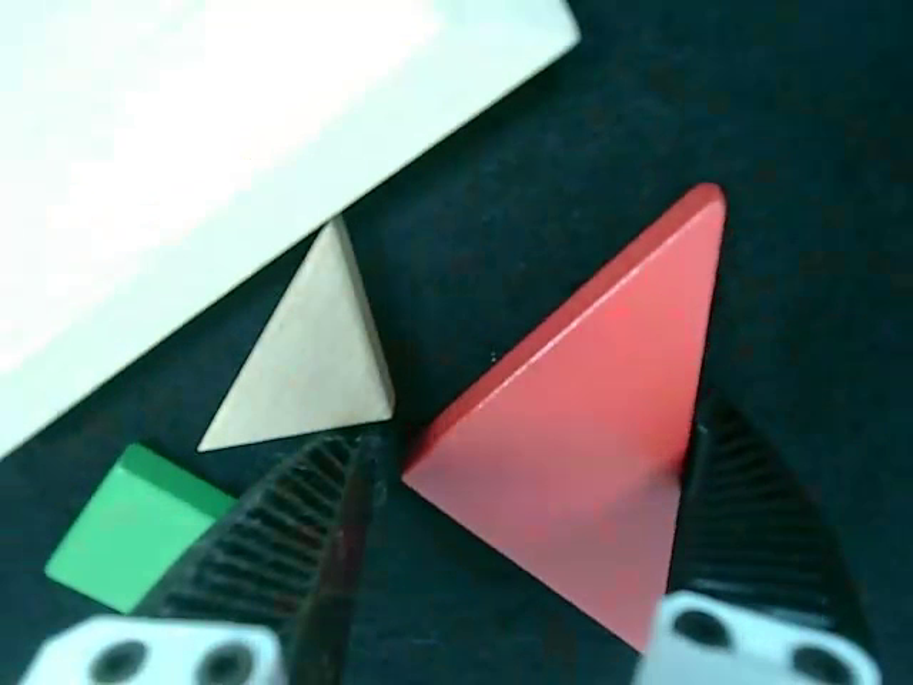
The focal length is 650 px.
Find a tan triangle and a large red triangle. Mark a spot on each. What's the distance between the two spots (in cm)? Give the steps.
Tan triangle: at (307, 364), depth ≈ 10.7 cm
Large red triangle: at (585, 457), depth ≈ 10.9 cm
Offset across the image ≈ 4.9 cm
Depth offset = 10.9 - 10.7 = 0.2 cm
Total distance = √(offset across the image² + depth offset²) = √(4.9² + 0.2²) = 4.9 cm
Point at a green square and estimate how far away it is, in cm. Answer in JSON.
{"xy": [129, 521], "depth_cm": 12.1}
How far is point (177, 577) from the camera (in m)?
0.085
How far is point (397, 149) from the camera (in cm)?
8.8
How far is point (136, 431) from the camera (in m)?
0.119
